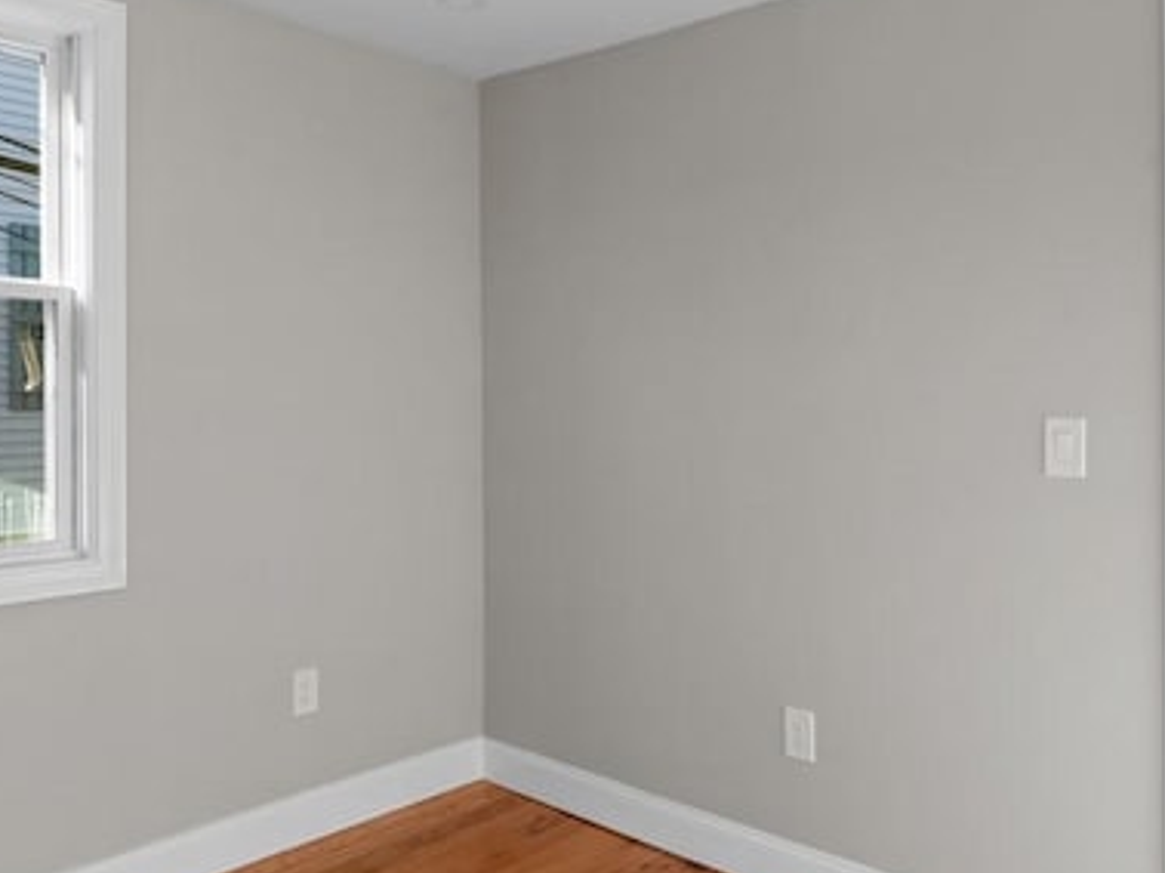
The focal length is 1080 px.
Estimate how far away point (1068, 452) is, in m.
2.344
